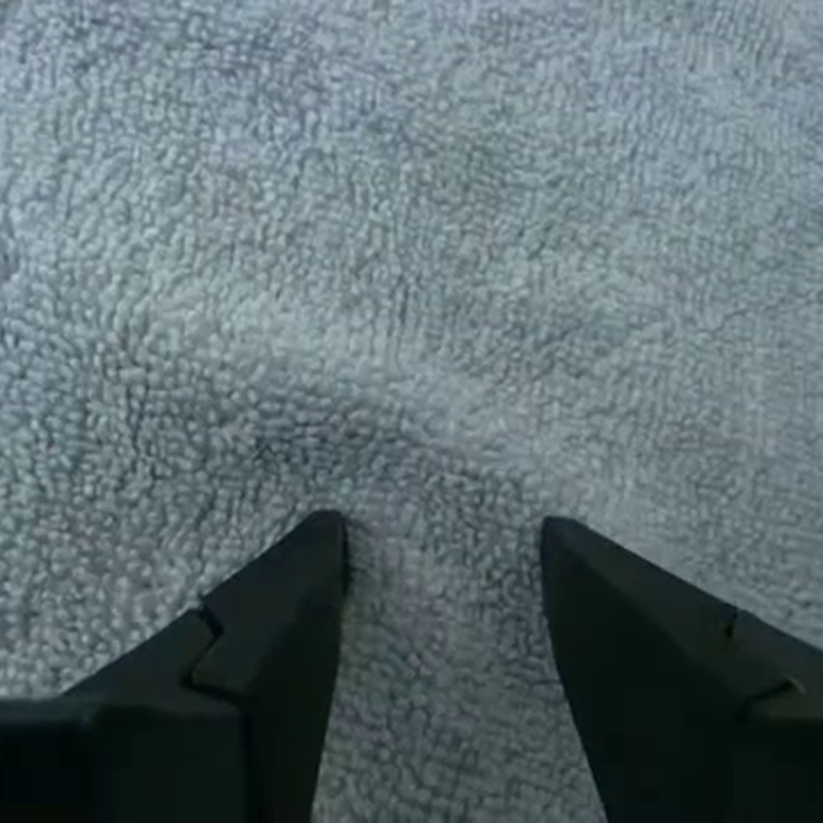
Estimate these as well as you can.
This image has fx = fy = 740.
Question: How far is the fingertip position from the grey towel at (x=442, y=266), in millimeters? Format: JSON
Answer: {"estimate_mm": 45}

